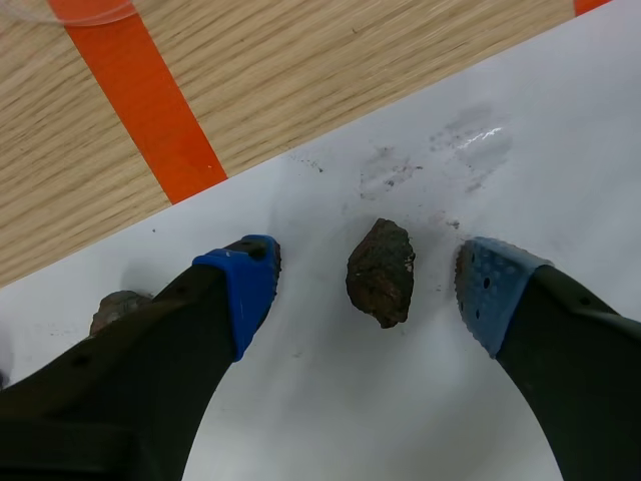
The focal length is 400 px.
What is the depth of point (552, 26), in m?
0.094
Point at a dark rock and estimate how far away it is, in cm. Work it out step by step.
Pixel: (379, 280)
Opposite edges: (377, 319), (384, 219)
Size in pixels = sqrt((384 - 377)^2 + (319 - 219)^2) = 100 px
Physical size ≈ 2.8 cm
Distance = focal length * physical size / size in pixels = 400 * 2.8 / 100 = 11.2 cm
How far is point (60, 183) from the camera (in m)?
0.119
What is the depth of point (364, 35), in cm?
9.8
